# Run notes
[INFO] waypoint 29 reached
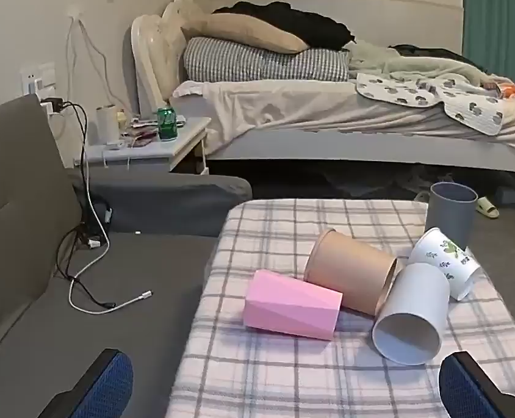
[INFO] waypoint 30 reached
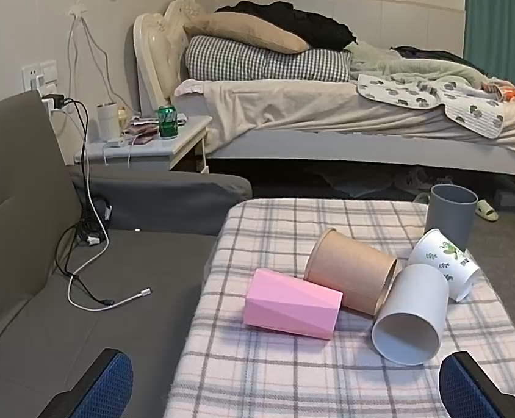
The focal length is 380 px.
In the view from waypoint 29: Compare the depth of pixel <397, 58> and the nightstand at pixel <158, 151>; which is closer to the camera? the nightstand at pixel <158, 151>
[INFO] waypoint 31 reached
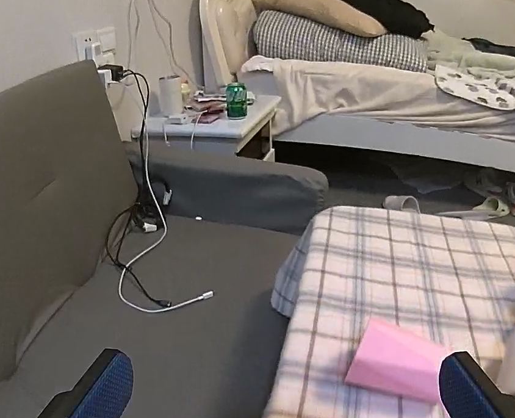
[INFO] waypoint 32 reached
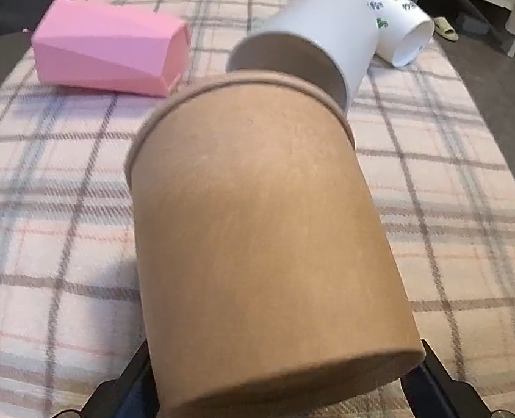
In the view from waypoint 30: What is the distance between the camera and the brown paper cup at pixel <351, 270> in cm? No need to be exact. 39 centimeters
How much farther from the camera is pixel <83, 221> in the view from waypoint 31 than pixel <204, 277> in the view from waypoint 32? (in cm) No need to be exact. 71 centimeters
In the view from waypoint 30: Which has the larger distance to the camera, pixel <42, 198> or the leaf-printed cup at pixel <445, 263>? pixel <42, 198>
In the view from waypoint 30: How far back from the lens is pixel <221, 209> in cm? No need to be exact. 99 centimeters
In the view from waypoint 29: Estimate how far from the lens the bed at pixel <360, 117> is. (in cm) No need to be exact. 158 centimeters
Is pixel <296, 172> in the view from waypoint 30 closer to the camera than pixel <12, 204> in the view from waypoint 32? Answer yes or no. no
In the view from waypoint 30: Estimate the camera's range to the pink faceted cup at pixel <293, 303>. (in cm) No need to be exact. 37 centimeters
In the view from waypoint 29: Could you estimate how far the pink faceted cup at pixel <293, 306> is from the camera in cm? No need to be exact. 37 centimeters
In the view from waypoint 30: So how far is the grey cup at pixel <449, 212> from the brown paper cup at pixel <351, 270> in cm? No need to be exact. 19 centimeters
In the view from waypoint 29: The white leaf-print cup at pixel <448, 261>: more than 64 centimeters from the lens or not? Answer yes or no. no
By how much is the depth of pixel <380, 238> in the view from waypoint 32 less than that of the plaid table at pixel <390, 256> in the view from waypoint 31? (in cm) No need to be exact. 40 centimeters
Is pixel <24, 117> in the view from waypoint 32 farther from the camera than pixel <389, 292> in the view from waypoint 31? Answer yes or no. no
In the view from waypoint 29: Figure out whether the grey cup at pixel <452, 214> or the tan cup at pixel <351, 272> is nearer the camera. the tan cup
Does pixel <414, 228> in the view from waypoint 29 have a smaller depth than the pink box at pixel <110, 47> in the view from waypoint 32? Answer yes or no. no
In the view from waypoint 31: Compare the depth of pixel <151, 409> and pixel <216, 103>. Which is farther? pixel <216, 103>
